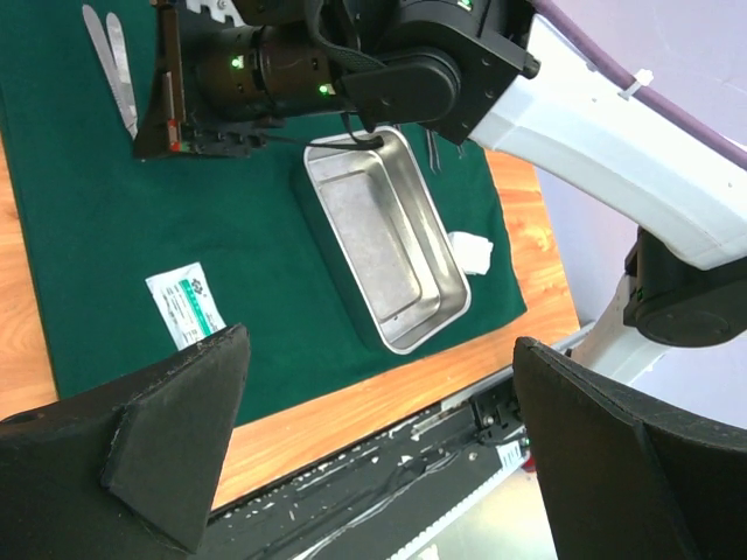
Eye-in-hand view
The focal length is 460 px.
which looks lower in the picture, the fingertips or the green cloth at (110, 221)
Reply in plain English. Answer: The fingertips are lower in the picture.
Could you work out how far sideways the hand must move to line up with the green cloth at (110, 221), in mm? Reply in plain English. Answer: The lateral offset of the green cloth at (110, 221) from the gripper fingertips is 220 millimetres left.
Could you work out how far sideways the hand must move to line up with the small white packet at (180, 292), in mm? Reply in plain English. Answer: The lateral offset of the small white packet at (180, 292) from the gripper fingertips is 172 millimetres left.
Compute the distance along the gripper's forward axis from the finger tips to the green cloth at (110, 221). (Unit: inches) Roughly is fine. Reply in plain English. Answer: The remaining forward travel before the fingers are even with the green cloth at (110, 221) is 7 inches.
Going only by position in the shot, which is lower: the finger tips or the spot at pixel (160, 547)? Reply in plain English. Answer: The spot at pixel (160, 547) is lower in the shot.
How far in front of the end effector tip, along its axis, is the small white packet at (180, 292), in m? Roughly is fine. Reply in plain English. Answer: The fingertips would draw level with the small white packet at (180, 292) after a forward move of 0.16 metres.
